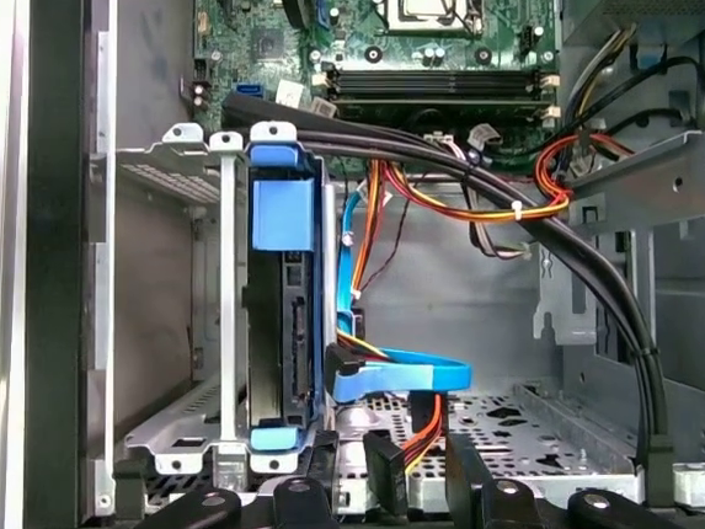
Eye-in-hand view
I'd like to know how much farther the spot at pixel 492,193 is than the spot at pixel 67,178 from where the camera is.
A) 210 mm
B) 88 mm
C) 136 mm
B
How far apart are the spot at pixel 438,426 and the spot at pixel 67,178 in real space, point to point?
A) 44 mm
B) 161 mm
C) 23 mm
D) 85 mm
B
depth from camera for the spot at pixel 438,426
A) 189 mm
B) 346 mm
A
